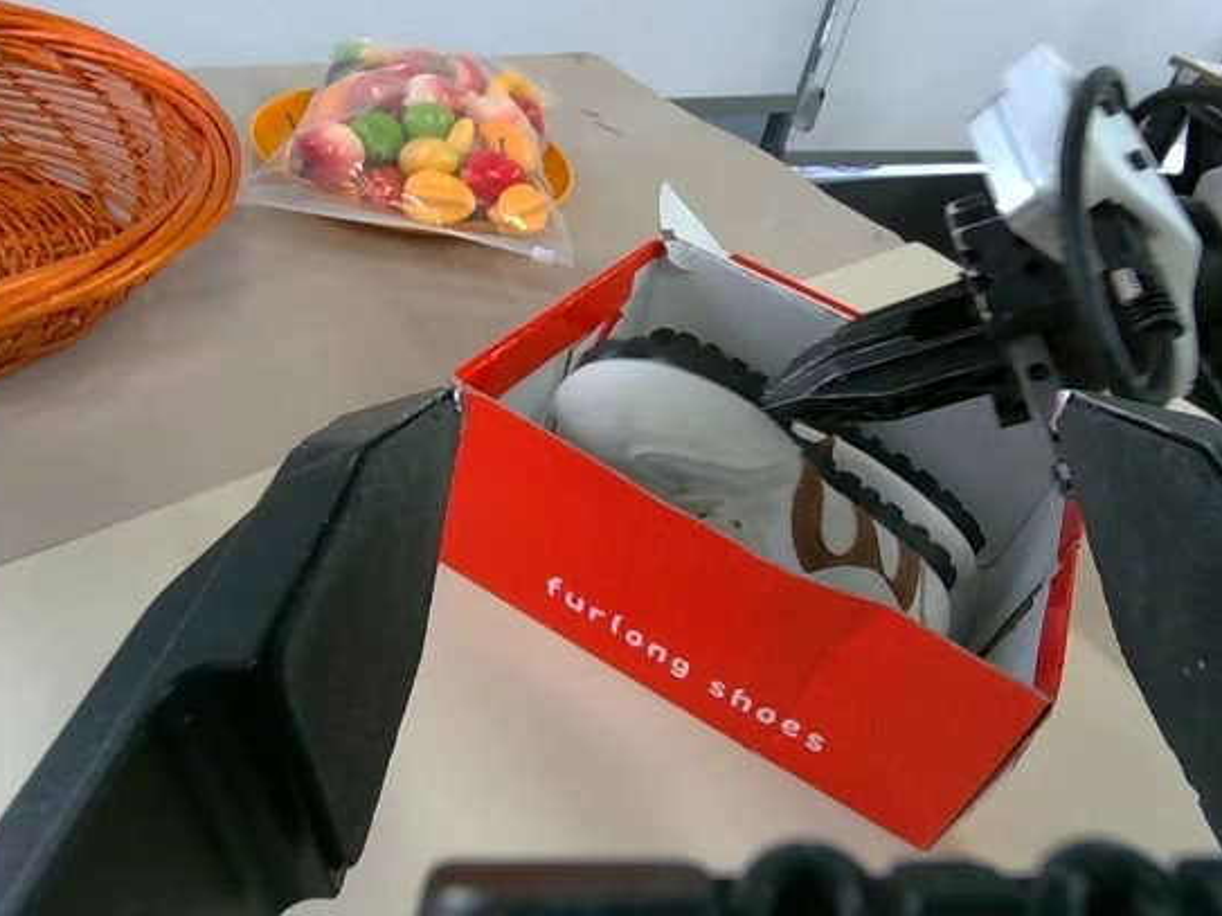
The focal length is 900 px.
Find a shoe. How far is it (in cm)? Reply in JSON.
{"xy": [685, 437], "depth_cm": 28.2}
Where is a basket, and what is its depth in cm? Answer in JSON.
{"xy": [100, 151], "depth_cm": 39.5}
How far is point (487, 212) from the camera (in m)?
0.468
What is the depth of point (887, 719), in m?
0.244
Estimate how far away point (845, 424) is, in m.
0.290
